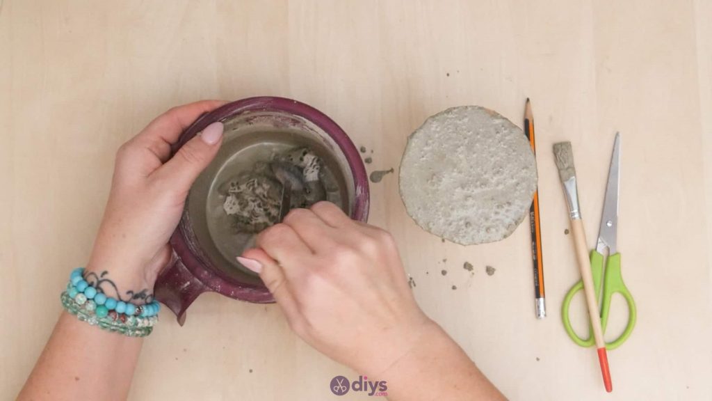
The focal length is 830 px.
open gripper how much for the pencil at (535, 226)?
0.7 cm
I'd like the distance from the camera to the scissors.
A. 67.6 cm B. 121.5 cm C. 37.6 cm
A. 67.6 cm
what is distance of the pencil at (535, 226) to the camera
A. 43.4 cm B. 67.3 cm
B. 67.3 cm
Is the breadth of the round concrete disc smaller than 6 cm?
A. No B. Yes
A. No
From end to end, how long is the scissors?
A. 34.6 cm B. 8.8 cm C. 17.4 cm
C. 17.4 cm
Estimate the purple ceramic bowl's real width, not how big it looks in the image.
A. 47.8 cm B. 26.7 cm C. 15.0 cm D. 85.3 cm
C. 15.0 cm
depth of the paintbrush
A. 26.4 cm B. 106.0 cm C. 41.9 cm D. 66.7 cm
D. 66.7 cm
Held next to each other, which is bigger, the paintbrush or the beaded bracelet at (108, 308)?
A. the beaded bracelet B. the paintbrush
B. the paintbrush
